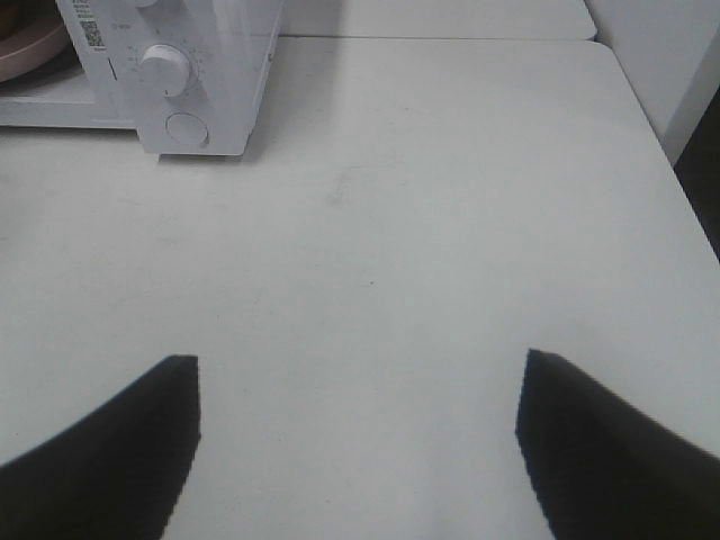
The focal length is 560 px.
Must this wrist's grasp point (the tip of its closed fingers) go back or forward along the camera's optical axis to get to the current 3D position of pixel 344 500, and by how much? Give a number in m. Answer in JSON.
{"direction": "forward", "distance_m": 0.219}

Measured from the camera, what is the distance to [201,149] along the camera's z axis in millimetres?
518

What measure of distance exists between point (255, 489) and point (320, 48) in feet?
1.668

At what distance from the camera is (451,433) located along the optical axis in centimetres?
36.5

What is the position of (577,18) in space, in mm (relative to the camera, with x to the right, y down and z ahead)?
(278, -292, 722)

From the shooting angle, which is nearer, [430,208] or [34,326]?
[34,326]

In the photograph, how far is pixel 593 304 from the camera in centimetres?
43.3

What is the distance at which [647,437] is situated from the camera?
0.275ft

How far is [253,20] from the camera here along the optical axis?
1.773 feet

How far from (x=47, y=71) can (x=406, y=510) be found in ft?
1.684

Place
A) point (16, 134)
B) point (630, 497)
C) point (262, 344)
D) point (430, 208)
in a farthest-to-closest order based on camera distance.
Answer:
point (16, 134) → point (430, 208) → point (262, 344) → point (630, 497)

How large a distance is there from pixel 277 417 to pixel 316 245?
15.2 cm

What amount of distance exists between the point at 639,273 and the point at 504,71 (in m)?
0.300

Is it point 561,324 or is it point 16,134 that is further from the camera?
point 16,134

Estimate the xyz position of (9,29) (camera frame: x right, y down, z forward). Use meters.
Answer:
(-0.339, -0.211, 0.549)

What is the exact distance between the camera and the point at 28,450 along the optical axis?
1.179 feet

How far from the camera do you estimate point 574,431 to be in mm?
96

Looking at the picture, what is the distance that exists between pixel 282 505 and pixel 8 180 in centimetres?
39.7

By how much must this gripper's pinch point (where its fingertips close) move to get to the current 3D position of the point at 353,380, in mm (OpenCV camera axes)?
(-4, 61, 270)

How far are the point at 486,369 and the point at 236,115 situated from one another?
297 millimetres

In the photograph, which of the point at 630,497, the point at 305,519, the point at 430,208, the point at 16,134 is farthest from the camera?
the point at 16,134

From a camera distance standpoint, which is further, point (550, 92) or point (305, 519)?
point (550, 92)

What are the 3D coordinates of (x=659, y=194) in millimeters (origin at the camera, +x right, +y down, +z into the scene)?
(273, -49, 516)

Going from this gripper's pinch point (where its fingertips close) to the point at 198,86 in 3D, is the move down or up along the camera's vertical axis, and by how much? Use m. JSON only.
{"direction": "up", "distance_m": 0.165}

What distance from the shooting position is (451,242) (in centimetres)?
47.5

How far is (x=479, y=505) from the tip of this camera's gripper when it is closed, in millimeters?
259

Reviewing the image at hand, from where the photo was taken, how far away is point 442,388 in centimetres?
38.5
